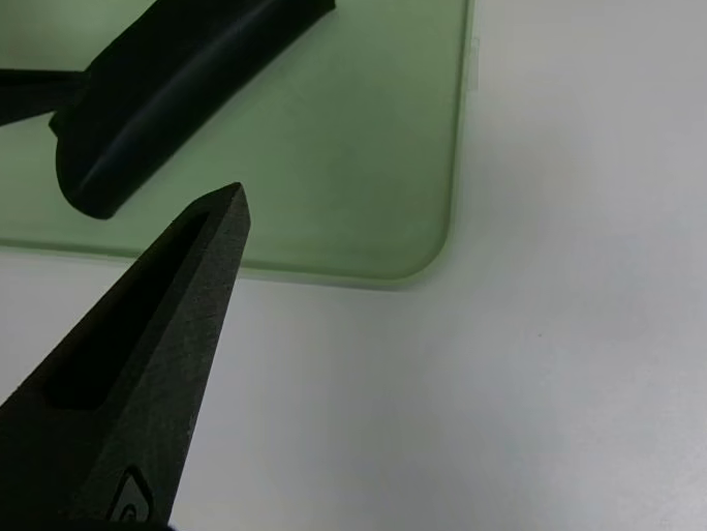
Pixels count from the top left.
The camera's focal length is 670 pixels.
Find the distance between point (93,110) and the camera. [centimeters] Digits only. 37.3
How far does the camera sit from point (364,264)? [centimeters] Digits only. 36.5
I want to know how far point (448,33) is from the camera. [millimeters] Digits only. 363
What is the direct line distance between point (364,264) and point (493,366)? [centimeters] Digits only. 8.7
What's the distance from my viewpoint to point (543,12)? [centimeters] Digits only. 35.1
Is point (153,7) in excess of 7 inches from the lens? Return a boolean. true
